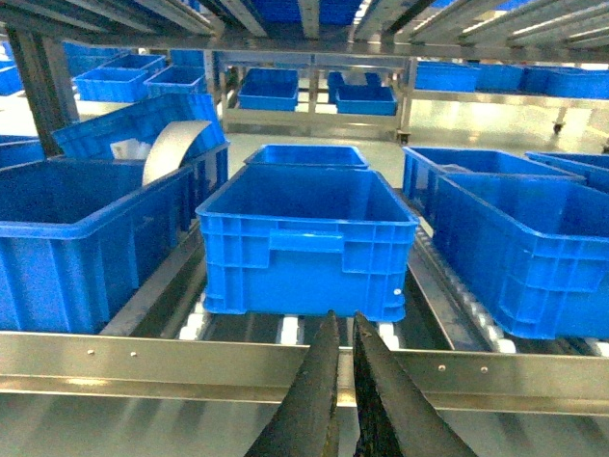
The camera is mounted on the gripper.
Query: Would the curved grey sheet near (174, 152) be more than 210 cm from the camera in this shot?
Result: No
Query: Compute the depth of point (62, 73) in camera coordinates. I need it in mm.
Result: 1128 mm
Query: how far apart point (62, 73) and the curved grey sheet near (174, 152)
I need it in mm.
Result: 552 mm
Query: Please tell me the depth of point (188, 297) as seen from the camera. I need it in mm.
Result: 672 mm
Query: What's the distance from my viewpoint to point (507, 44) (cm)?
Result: 116.0 cm
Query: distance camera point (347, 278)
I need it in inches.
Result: 22.6 in
